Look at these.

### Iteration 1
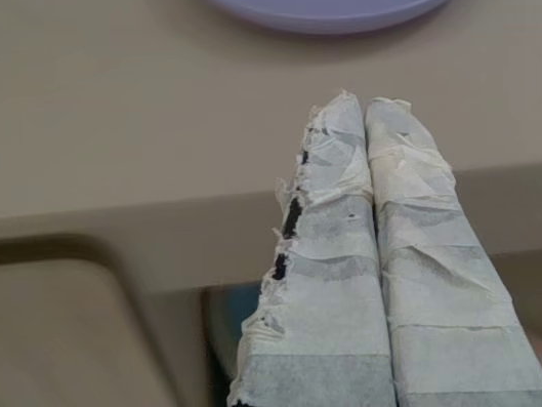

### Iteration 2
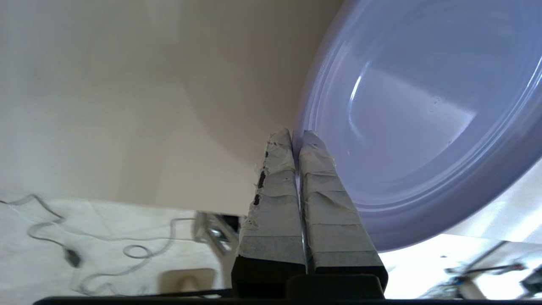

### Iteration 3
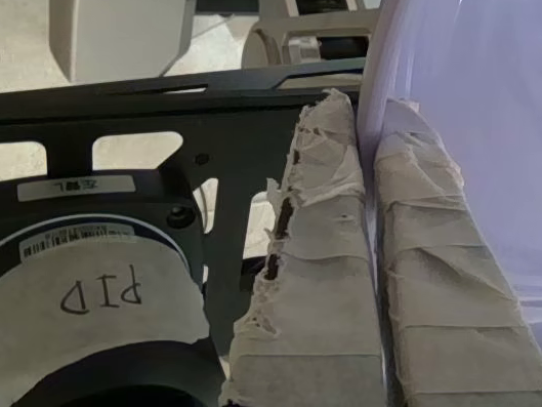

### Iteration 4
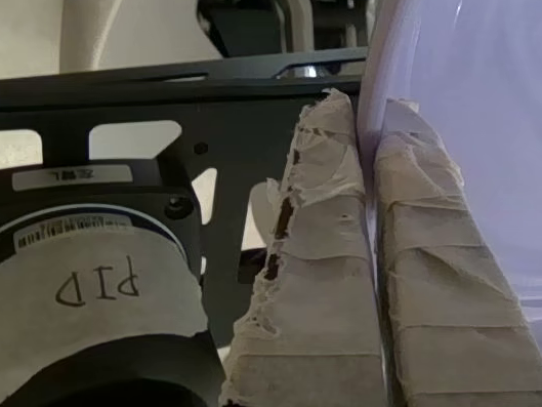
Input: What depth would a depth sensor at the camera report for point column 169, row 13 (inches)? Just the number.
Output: 27.5
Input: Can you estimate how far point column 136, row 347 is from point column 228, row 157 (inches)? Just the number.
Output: 3.7
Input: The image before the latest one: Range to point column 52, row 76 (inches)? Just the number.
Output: 47.0
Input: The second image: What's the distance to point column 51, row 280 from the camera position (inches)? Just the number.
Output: 61.7
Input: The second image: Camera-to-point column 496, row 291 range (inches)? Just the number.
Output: 140.0
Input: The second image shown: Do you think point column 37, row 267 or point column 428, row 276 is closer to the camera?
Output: point column 37, row 267
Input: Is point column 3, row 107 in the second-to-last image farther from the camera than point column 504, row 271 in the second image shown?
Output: No
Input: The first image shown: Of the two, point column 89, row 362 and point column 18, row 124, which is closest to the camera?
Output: point column 18, row 124
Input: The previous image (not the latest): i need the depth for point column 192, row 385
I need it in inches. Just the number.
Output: 8.3
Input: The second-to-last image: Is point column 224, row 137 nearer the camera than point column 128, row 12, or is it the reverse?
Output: point column 224, row 137
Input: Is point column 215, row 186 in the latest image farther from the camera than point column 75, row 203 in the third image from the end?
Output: No
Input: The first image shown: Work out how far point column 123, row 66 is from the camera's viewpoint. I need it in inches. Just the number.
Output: 14.6
